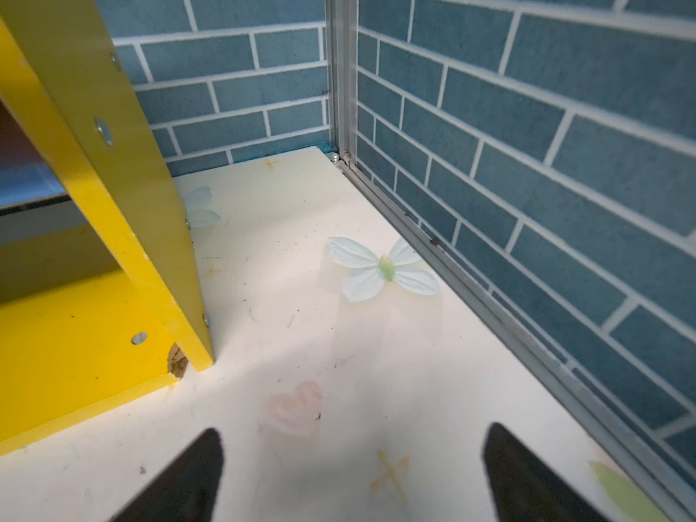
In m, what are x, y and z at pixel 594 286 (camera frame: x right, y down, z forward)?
(0.188, 0.018, 0.225)

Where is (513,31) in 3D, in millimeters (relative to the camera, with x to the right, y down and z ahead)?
(123, -160, 226)

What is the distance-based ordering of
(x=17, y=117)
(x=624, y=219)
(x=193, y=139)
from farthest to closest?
(x=193, y=139), (x=624, y=219), (x=17, y=117)

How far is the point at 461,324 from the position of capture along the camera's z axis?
0.241 meters

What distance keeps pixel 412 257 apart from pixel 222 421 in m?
0.208

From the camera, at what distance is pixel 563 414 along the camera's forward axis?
0.193 m

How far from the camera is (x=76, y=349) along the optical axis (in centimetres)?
20.3

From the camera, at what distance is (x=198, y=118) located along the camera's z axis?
0.398 meters

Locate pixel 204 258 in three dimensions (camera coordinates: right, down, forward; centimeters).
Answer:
(-13.7, -0.1, 28.2)

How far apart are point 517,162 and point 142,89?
16.33 inches

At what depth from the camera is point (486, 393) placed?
0.200 meters

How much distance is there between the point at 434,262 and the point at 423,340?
0.127 meters

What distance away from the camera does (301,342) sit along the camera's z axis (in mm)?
224

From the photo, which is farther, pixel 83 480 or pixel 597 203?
pixel 597 203

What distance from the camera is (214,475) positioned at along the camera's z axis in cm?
9.2

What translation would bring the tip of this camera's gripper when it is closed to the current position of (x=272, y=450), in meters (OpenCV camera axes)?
(-0.044, 0.053, 0.081)

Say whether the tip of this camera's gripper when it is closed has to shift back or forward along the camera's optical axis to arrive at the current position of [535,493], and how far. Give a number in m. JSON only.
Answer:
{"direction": "back", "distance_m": 0.025}

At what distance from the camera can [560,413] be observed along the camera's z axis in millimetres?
194

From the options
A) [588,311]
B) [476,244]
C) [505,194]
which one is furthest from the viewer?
[476,244]

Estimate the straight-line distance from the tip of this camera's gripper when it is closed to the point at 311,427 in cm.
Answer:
10.3

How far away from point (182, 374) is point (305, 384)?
3.36 inches

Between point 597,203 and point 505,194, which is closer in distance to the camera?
point 597,203

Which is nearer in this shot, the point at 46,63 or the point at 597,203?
the point at 46,63

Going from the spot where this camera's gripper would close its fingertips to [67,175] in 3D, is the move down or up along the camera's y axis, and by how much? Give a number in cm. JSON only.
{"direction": "up", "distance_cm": 8.2}

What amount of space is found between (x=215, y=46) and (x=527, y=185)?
1.241ft

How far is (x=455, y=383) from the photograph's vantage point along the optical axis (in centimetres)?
20.5

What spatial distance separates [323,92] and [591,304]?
0.417 m
